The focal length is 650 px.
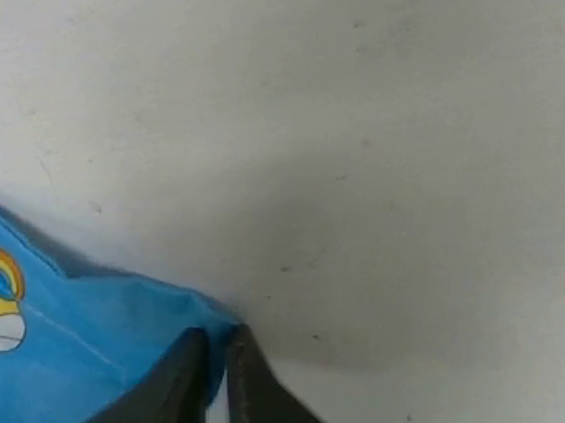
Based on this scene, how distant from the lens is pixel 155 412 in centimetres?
9.1

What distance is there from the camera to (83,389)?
157 mm

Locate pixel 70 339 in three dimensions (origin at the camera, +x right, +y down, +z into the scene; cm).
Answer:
(-5.2, 3.1, 15.4)

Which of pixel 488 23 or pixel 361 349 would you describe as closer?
pixel 488 23

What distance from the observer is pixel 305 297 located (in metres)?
0.134

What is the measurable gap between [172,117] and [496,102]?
57 mm

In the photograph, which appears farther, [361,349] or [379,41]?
[361,349]

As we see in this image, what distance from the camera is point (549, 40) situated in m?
0.099

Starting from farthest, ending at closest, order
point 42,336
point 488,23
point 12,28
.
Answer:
point 42,336, point 12,28, point 488,23

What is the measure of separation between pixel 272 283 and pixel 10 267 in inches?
2.58

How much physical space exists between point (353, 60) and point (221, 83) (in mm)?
24

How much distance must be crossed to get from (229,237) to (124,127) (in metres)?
0.030

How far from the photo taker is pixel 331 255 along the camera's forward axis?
12.7cm

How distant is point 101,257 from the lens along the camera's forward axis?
0.475 feet

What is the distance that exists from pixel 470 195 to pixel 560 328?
0.102 ft

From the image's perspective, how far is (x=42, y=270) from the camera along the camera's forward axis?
0.149 m

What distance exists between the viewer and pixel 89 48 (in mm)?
122

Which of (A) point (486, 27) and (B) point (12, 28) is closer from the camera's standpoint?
(A) point (486, 27)

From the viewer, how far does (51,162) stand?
0.137m

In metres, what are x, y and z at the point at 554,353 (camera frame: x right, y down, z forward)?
(0.051, 0.027, 0.123)

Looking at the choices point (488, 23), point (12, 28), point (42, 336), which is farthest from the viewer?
point (42, 336)

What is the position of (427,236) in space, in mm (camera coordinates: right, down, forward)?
(26, 5, 120)
